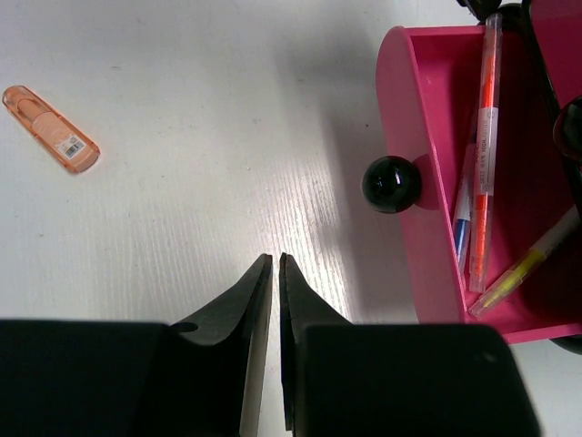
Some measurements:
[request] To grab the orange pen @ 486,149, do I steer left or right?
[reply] right
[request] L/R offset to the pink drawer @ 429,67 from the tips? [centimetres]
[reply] 9 centimetres right
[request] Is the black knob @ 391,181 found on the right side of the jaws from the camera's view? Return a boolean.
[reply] true
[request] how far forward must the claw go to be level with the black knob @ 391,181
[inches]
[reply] 2 inches
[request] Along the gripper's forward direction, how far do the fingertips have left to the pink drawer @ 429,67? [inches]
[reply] 5 inches
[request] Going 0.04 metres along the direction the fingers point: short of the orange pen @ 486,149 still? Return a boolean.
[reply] true
